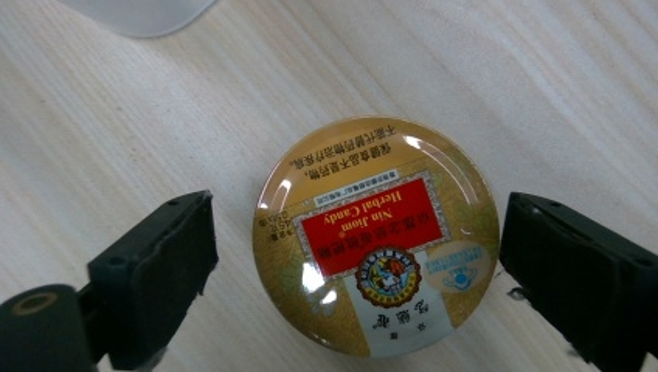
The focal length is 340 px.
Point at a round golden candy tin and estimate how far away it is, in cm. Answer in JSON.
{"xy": [376, 219], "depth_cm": 9.5}
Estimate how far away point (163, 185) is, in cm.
12.3
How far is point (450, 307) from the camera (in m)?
0.096
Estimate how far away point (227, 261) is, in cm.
12.3
